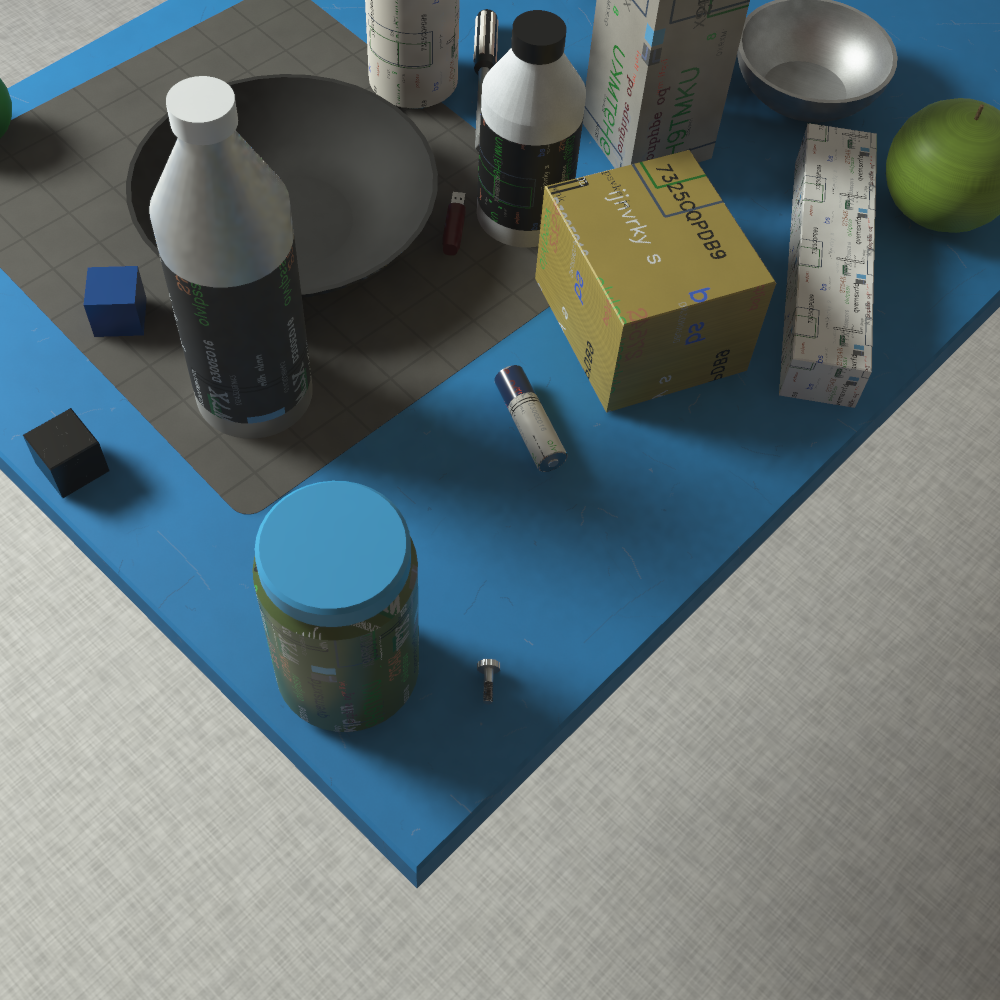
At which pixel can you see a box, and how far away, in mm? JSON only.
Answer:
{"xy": [650, 279], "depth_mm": 715}

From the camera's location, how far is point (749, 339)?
757mm

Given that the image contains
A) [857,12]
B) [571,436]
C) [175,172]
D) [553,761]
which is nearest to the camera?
[175,172]

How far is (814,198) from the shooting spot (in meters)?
0.816

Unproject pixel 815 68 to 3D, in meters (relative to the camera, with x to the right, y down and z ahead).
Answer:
(0.223, -0.305, 0.930)

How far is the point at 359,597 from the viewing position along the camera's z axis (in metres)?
0.550

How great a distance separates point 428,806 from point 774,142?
51.8cm

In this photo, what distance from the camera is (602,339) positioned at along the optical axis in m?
0.734

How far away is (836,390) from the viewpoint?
30.12 inches

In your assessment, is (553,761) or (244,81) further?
(553,761)

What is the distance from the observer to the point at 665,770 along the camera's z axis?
1625 mm

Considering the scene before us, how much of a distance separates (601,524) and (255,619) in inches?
7.64

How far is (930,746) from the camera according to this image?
1.658 metres

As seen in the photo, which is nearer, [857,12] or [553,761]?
[857,12]

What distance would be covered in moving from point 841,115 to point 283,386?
427 mm

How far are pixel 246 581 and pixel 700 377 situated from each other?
0.287 meters

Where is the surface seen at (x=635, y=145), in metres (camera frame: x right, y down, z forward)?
(0.086, -0.226, 0.836)

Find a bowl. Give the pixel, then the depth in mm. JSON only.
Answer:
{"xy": [815, 58], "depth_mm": 932}

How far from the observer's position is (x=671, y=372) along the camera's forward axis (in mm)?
755
